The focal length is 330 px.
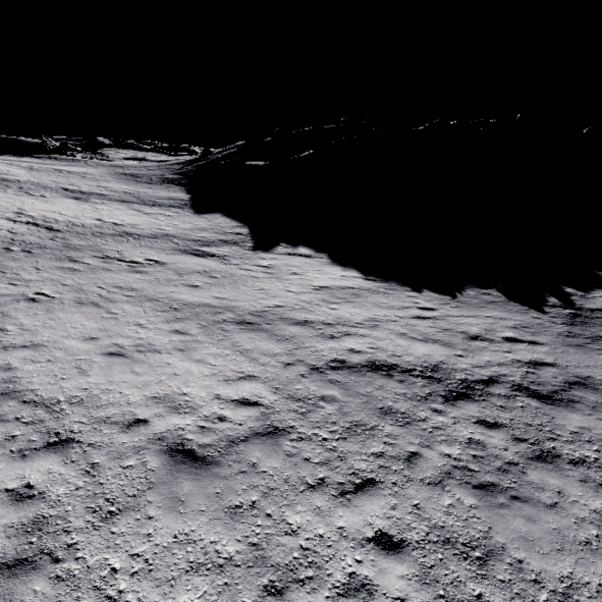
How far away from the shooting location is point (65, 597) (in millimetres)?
4171

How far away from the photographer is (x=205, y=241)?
73.7ft

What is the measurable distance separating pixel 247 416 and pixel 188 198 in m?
37.9

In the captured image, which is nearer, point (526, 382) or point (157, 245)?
point (526, 382)

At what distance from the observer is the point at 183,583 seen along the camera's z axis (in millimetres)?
4473

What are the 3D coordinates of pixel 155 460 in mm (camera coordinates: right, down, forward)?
(-2724, 2994, 6148)

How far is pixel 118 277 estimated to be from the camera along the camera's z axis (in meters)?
14.5

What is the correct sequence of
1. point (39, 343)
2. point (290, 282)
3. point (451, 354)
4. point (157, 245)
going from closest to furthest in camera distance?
point (39, 343)
point (451, 354)
point (290, 282)
point (157, 245)

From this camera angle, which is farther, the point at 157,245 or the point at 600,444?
the point at 157,245

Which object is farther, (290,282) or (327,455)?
(290,282)

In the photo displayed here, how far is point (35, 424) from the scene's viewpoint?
655cm

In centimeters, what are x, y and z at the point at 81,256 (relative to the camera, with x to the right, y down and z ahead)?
(-1093, -224, 1636)

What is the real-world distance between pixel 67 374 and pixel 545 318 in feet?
54.7

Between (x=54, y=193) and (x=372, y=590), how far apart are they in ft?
130

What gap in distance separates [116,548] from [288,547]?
2495mm

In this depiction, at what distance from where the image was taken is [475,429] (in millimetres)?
7650

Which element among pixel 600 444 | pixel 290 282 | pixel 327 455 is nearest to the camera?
pixel 327 455

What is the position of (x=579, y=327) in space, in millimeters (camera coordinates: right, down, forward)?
(10843, 1033, 12622)

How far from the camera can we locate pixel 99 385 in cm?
786

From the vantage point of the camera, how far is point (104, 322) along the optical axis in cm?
1066

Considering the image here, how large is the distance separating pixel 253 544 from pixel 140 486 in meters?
2.20

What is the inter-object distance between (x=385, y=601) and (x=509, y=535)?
2544 millimetres

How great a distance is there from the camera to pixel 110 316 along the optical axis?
11105 mm
